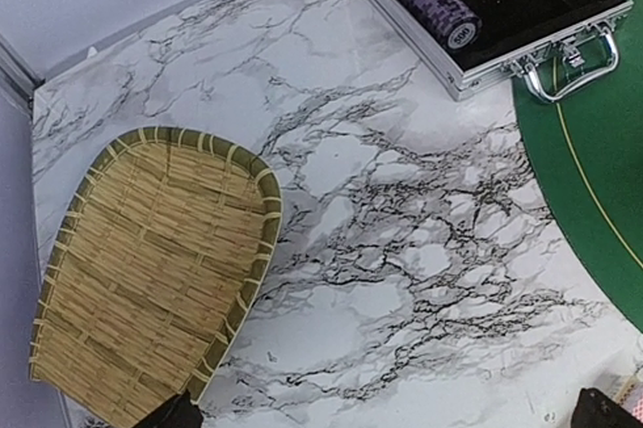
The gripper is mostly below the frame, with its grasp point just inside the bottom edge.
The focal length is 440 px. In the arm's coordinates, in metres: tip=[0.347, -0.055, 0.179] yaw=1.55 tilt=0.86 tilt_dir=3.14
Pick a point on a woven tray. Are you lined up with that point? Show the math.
Woven tray: at (164, 250)
Spot straight below the gripper: (392, 400)
Error right in the picture ≈ -0.159 m
Error up in the picture ≈ 0.095 m
Picture right, in the arm's axes = (cos(yaw), sin(yaw)) = (cos(1.55), sin(1.55)) = (0.021, 1.000)
Picture up, in the arm's axes = (-sin(yaw), cos(yaw)) = (-1.000, 0.021)
Move = error right × picture right + error up × picture up = -0.159 × (0.021, 1.000) + 0.095 × (-1.000, 0.021) = (-0.098, -0.157) m
Target = tip + move = (0.347, -0.055) + (-0.098, -0.157) = (0.249, -0.212) m
Length of the move = √((-0.098)² + (-0.157)²) = 0.185 m
Lined up (within 0.02 m)? 0.185 ≥ 0.02, so no
